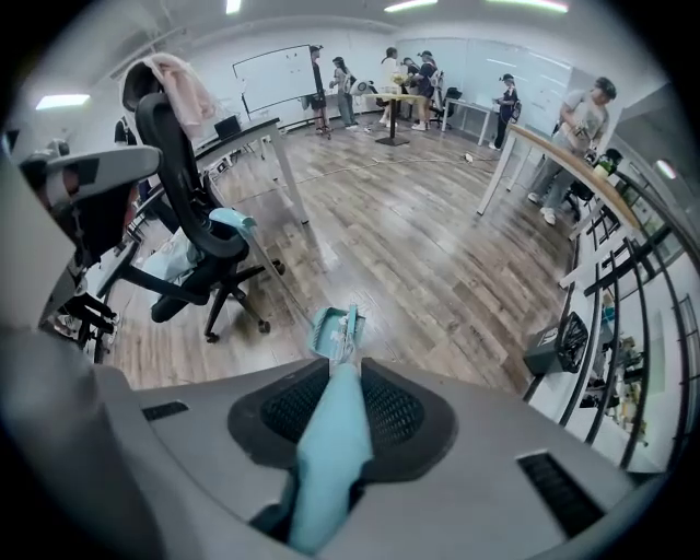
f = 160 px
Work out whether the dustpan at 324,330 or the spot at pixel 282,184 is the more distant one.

The spot at pixel 282,184 is the farther one.

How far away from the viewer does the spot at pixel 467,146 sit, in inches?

I'd say 82.3 inches.

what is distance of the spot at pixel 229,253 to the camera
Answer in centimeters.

Looks like 55.7 centimeters.

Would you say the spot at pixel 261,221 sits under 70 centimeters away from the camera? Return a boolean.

False

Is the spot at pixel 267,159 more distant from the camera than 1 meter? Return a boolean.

True

